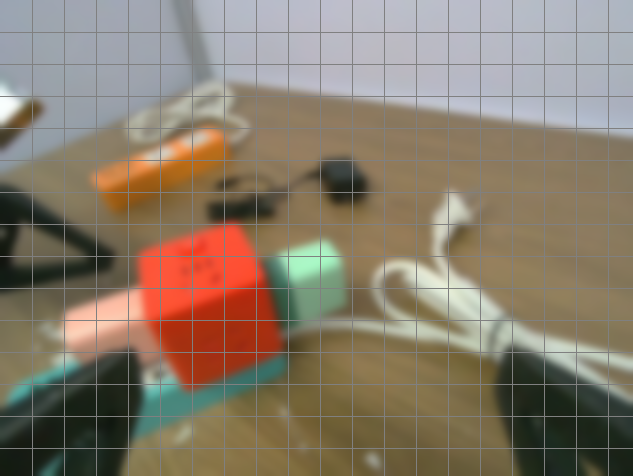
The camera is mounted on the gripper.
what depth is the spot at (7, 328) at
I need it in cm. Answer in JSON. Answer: {"estimate_cm": 31.1}
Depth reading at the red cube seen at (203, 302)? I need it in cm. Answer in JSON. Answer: {"estimate_cm": 18.1}
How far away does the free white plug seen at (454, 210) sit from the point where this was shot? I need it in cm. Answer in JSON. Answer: {"estimate_cm": 31.8}
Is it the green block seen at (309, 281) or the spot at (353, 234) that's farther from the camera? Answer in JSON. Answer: {"estimate": "spot at (353, 234)"}
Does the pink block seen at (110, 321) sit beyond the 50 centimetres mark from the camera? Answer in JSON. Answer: {"estimate": false}
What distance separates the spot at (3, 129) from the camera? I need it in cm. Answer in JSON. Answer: {"estimate_cm": 22.4}
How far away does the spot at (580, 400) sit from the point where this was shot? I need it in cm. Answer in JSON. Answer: {"estimate_cm": 6.8}
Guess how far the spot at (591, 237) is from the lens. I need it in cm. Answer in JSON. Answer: {"estimate_cm": 30.9}
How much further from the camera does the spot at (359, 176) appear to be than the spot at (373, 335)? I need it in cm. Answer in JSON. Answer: {"estimate_cm": 11.3}
